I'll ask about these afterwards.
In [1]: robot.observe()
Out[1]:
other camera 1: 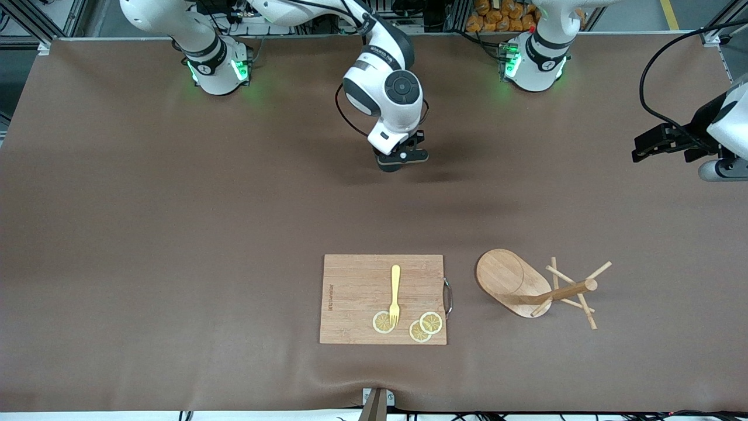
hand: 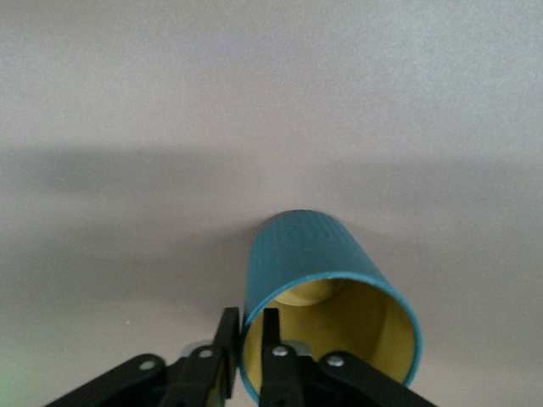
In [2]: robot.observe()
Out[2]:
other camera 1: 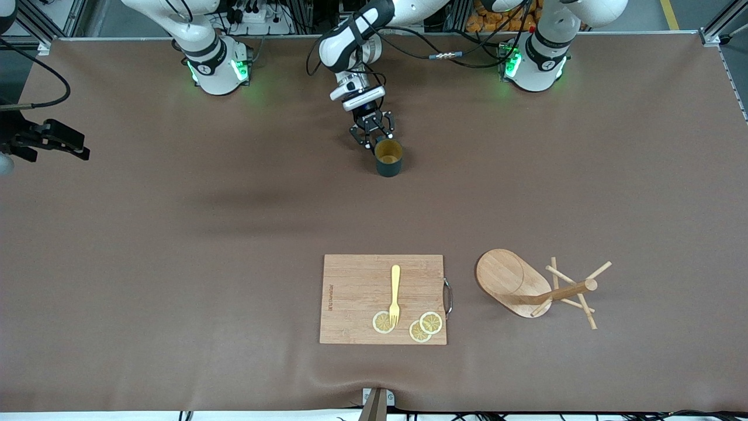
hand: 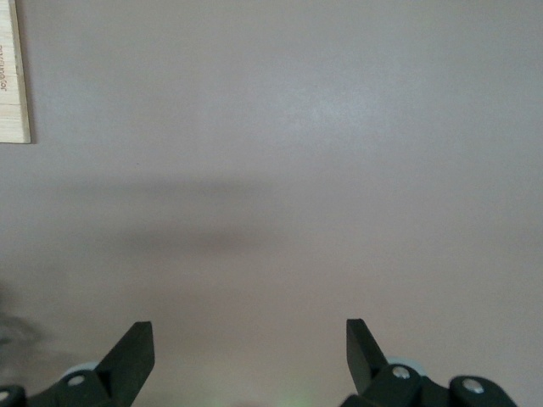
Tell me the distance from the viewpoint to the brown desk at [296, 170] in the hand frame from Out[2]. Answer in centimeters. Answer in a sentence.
The camera is separated from the brown desk at [296, 170] in the hand frame from Out[2] by 58.3 cm.
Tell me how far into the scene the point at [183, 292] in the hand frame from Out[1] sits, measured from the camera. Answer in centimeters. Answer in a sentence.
The estimated depth of the point at [183, 292] in the hand frame from Out[1] from the camera is 23.8 cm.
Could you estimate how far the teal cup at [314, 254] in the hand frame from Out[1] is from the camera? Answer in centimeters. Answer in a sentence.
The teal cup at [314, 254] in the hand frame from Out[1] appears at a camera distance of 15.3 cm.
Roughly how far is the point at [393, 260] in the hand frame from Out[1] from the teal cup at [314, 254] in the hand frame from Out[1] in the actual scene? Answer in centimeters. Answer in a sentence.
The vector from the point at [393, 260] in the hand frame from Out[1] to the teal cup at [314, 254] in the hand frame from Out[1] has a length of 10.2 cm.
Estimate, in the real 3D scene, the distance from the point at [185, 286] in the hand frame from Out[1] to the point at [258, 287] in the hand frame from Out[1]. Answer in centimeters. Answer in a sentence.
The real-world distance between the point at [185, 286] in the hand frame from Out[1] and the point at [258, 287] in the hand frame from Out[1] is approximately 10.7 cm.
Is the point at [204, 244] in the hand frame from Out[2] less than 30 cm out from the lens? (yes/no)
No
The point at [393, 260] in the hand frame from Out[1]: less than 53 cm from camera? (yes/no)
Yes
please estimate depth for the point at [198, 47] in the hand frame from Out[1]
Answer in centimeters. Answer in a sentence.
The point at [198, 47] in the hand frame from Out[1] lies at roughly 18.9 cm from the camera.
